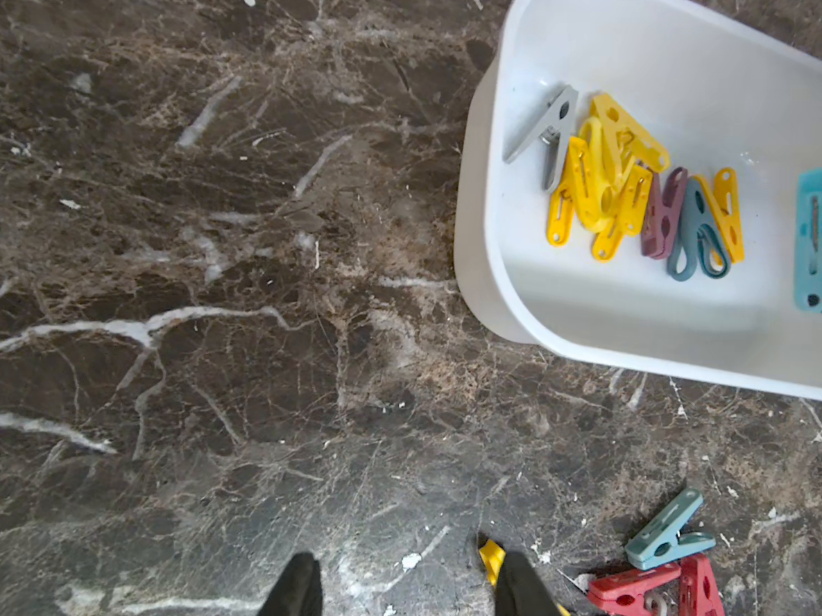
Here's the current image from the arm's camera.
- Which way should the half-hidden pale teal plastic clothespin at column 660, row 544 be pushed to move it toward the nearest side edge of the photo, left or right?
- right
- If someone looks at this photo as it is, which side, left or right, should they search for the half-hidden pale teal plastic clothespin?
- right
